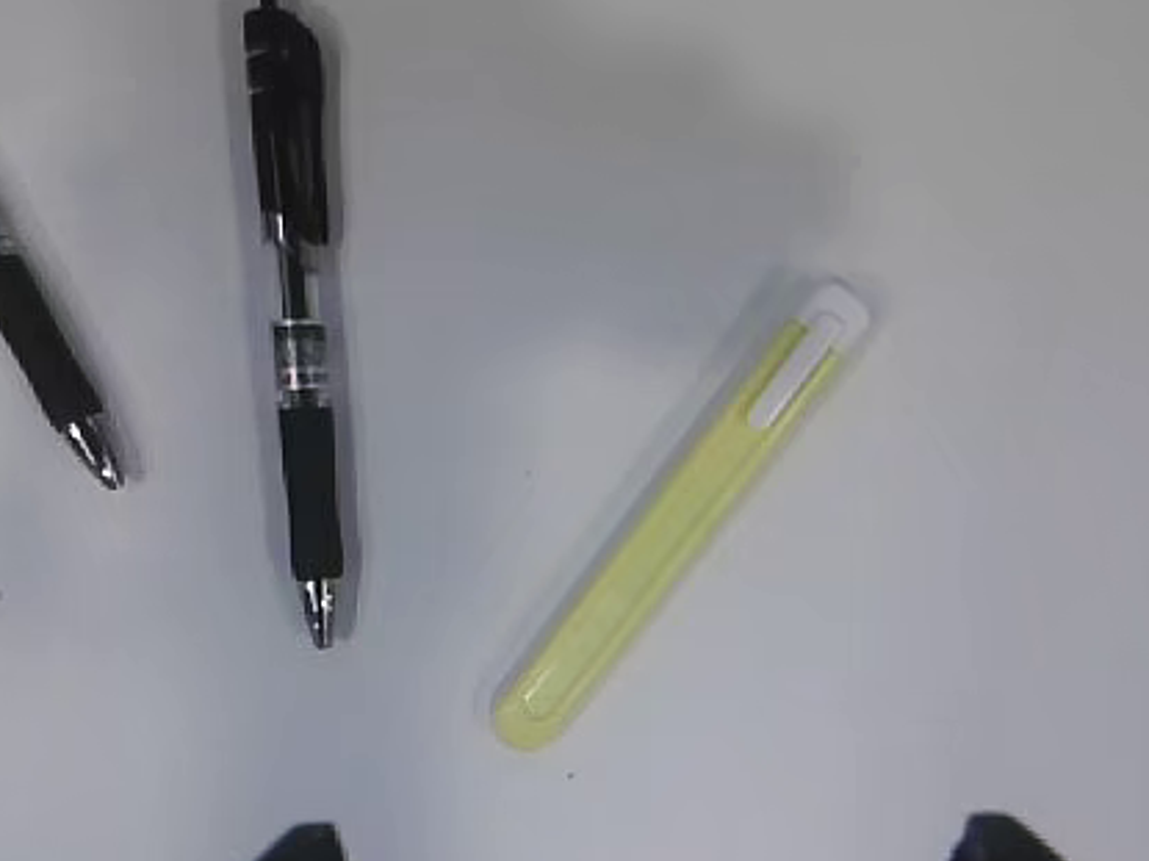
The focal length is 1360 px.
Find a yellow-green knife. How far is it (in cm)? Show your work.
Pixel: (679, 516)
Opposite edges: (511, 742), (850, 290)
Size in the image = sqrt((850 - 511)**2 + (742 - 290)**2) = 565 px
Real size ~ 12.8 cm
Depth = focal length * real size / size in the image = 1360 * 12.8 / 565 = 30.8 cm
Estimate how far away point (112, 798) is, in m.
0.315
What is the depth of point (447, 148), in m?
0.306
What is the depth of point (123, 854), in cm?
31.7
